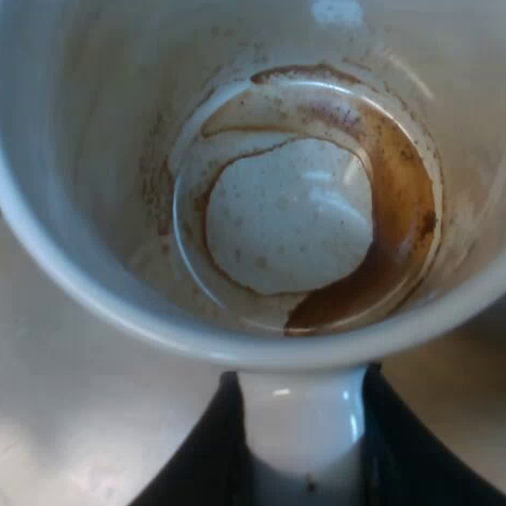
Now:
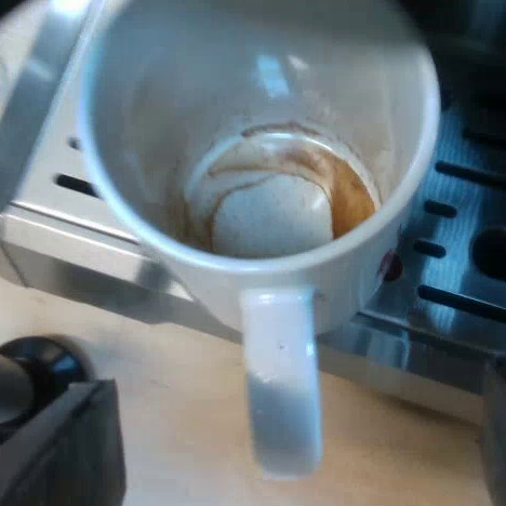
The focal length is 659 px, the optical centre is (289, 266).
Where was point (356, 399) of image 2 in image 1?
hidden
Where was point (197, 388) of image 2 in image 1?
hidden
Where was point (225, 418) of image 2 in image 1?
hidden
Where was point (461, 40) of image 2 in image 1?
out of view
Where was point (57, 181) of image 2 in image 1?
out of view
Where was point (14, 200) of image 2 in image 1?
out of view
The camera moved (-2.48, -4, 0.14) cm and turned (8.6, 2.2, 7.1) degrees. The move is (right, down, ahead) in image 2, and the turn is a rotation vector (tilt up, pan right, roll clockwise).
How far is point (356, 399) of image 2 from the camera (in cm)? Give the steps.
Same point in image 1: hidden, so can't triangulate
Estimated depth ≈ 28.0 cm
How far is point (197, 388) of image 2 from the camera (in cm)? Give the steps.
Same point in image 1: hidden, so can't triangulate
Estimated depth ≈ 28.3 cm
